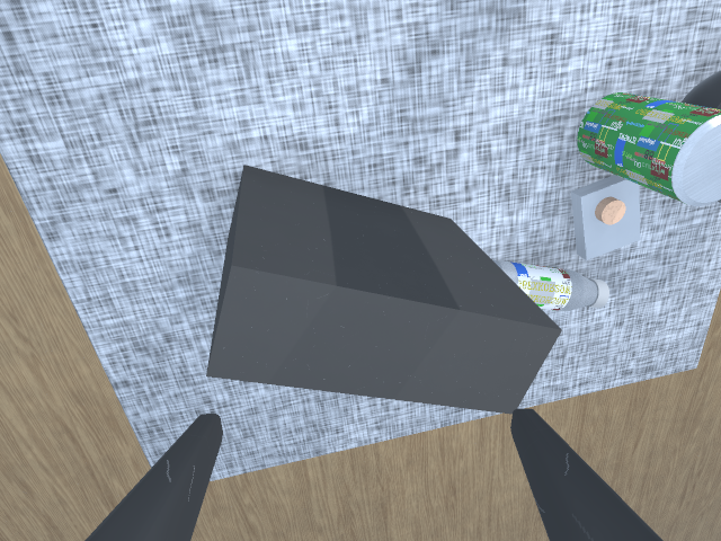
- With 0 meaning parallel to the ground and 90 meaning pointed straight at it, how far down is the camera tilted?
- 61°.
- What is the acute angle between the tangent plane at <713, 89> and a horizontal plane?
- 79°.
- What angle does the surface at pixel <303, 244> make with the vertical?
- 0°.
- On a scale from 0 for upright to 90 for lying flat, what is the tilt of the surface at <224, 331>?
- 90°.
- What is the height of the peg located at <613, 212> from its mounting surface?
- 1 cm.
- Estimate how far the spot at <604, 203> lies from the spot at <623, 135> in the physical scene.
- 9 cm.
